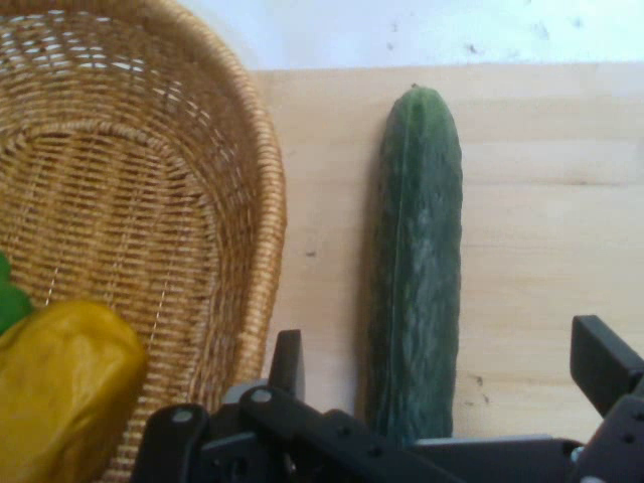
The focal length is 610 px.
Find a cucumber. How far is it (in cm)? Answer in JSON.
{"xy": [415, 284], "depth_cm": 25.4}
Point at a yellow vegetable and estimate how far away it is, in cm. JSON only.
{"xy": [72, 361], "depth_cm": 23.9}
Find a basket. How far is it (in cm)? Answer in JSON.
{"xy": [142, 176], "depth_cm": 31.6}
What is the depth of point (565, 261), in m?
0.283
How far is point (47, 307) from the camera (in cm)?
25.5
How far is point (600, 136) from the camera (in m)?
0.302
